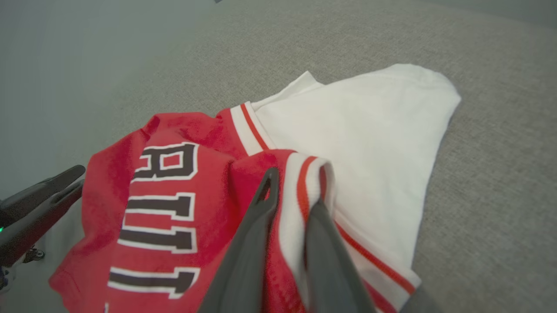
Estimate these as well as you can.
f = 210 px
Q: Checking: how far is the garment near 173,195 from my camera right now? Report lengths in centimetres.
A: About 12.5 cm.
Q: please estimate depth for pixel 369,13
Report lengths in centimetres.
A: About 23.3 cm.
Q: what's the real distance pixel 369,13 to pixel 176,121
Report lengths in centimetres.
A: About 23.3 cm.
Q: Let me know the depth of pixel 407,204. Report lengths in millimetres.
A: About 116 mm.
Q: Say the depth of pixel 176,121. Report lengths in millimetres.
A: About 186 mm.
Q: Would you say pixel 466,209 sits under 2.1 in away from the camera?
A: Nope.
